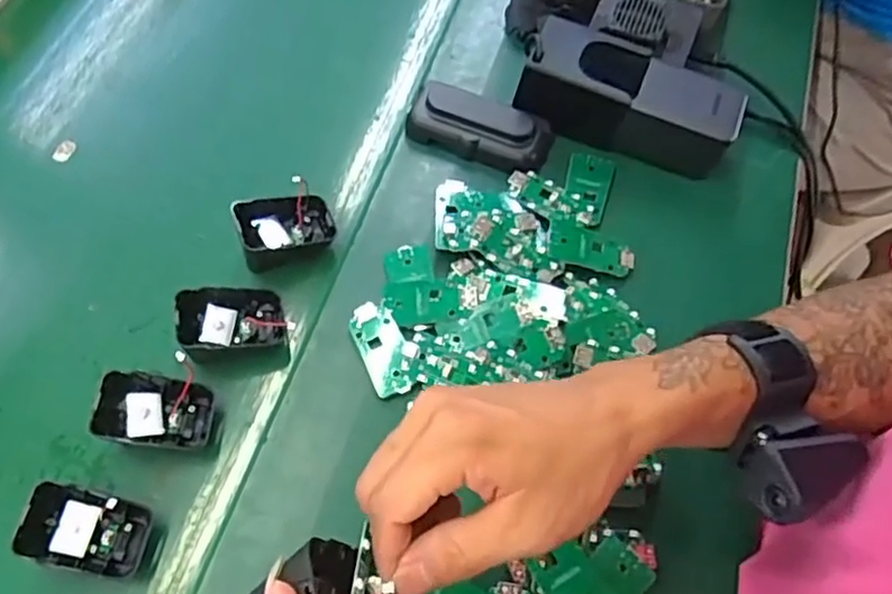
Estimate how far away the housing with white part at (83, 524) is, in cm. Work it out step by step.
Edge pixels: (21, 518), (149, 549)
True size ≈ 7.7 cm
Apparent size = √((149 − 21)² + (549 − 518)²) = 132 px
Focal length ≈ 700 px
Distance from the camera = focal length × true size / apparent size = 700 × 7.7 / 132 = 40.8 cm
